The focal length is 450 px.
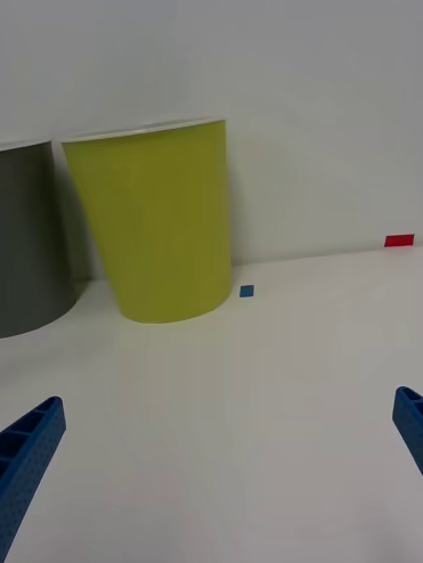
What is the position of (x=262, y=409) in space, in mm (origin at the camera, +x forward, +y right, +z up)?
(384, 44, -110)

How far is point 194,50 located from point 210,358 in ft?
1.310

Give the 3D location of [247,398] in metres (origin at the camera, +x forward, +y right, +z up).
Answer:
(0.401, 0.033, -0.105)

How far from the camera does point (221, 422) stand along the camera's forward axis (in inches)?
14.81

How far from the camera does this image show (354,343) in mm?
456

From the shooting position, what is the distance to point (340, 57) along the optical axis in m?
0.576

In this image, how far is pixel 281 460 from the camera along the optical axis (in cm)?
32.7

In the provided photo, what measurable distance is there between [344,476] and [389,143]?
0.486 metres

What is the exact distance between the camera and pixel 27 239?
1.808ft

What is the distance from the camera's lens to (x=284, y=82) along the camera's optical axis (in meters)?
0.593

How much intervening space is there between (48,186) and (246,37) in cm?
31.9

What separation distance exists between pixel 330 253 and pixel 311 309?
19.2 centimetres

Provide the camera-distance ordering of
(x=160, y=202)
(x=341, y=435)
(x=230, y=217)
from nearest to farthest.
(x=341, y=435)
(x=160, y=202)
(x=230, y=217)

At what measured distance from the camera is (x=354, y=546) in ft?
0.849

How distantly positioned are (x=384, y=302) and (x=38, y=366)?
1.332 ft

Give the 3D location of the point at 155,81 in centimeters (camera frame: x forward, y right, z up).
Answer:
(59.8, -7.5, 26.9)

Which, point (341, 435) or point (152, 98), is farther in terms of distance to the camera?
point (152, 98)

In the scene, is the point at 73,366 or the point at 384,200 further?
the point at 384,200

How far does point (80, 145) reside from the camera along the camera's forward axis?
47.3 centimetres

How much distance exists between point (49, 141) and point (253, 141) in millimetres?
273

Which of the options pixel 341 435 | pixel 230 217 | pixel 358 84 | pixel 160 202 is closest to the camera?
pixel 341 435

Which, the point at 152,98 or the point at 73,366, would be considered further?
the point at 152,98

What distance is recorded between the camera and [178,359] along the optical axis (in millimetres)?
477
